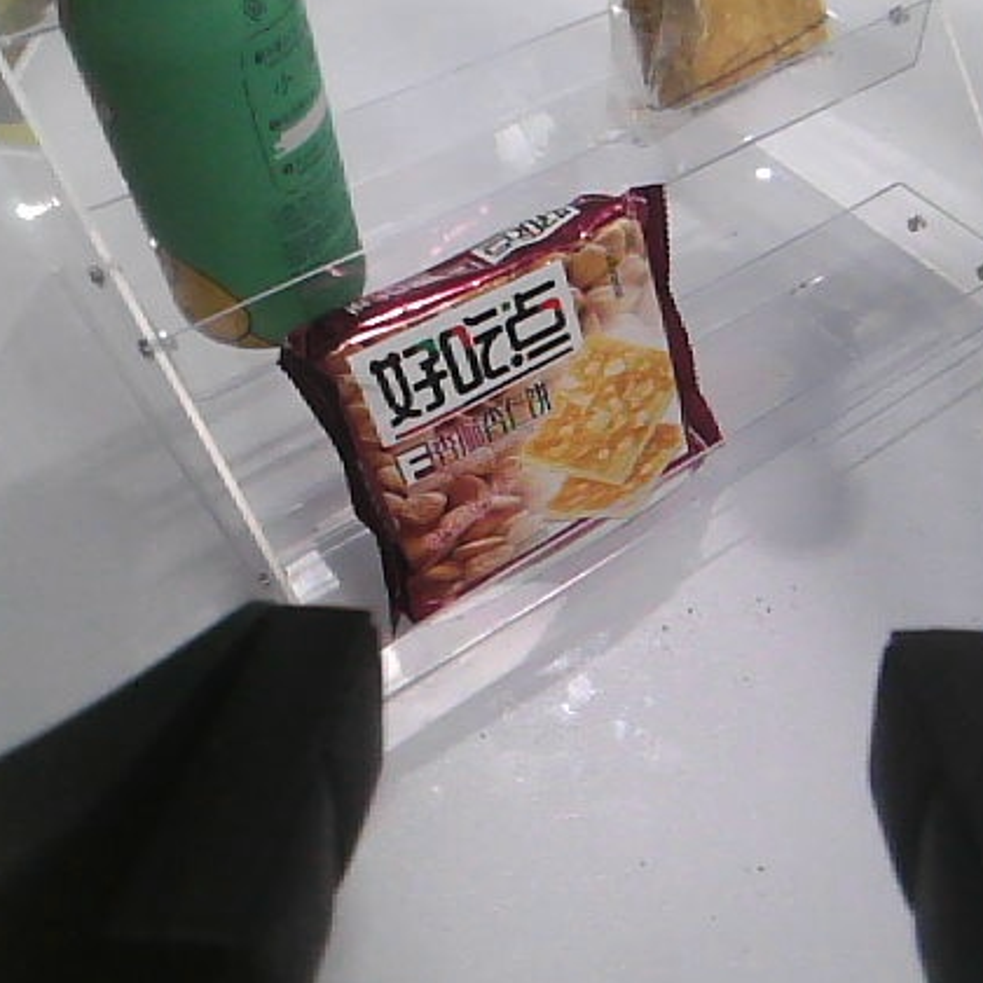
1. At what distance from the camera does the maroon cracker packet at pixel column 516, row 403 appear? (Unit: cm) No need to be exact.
40 cm.
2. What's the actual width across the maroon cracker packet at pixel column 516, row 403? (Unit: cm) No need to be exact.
14 cm.
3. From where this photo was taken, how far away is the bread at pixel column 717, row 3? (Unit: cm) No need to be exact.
44 cm.
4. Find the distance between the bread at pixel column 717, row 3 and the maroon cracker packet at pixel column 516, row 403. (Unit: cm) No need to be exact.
17 cm.
